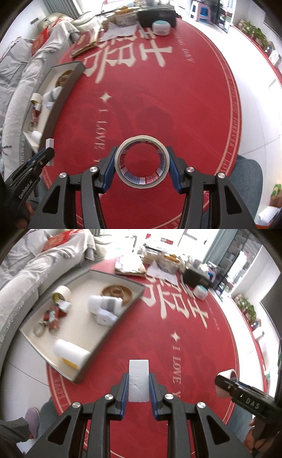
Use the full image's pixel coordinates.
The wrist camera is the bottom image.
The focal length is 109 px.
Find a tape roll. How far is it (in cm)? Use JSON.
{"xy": [61, 293], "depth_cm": 18.2}
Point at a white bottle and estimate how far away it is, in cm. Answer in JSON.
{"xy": [70, 353], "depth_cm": 14.1}
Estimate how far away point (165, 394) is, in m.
0.08
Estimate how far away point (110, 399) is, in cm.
7.4
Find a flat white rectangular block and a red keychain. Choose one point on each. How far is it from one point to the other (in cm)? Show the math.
Flat white rectangular block: at (138, 378), depth ≈ 11.6 cm
Red keychain: at (52, 316), depth ≈ 17.3 cm
Difference in the image plane ≈ 21.2 cm
Depth difference = 17.3 - 11.6 = 5.7 cm
Total distance = √(difference in the image plane² + depth difference²) = √(21.2² + 5.7²) = 22.0 cm
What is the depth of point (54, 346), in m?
0.14
